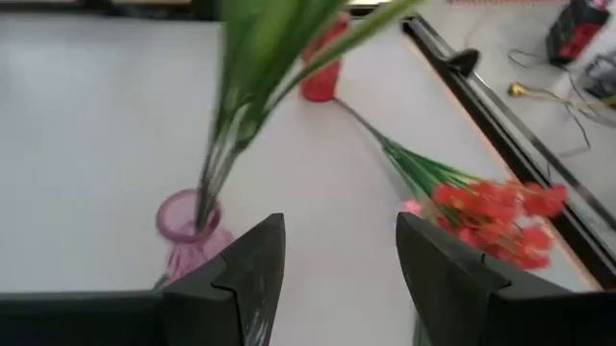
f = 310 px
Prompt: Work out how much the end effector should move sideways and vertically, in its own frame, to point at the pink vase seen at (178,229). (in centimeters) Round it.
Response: Go 9 cm to the left and 4 cm down.

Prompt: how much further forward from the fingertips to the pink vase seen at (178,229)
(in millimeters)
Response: 64 mm ahead.

